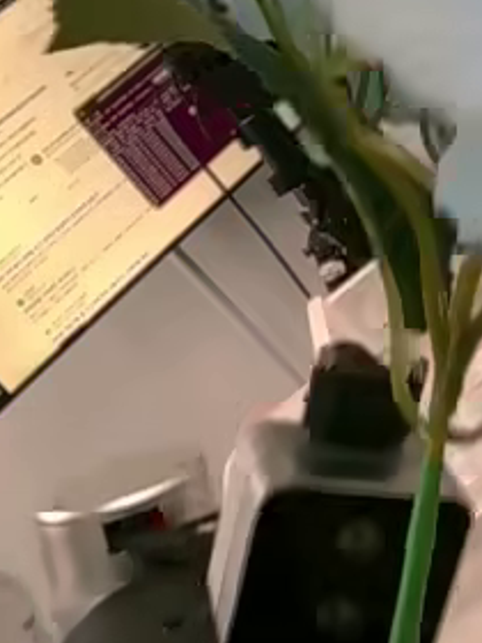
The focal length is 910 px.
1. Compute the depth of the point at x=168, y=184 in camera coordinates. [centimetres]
200.1 centimetres
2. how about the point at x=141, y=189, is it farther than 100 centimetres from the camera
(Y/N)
Y
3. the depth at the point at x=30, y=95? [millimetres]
1879 millimetres
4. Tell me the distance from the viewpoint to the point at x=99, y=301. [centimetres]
195.2 centimetres
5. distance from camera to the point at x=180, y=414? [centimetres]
254.9 centimetres
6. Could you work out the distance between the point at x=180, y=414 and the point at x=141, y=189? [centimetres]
79.4 centimetres
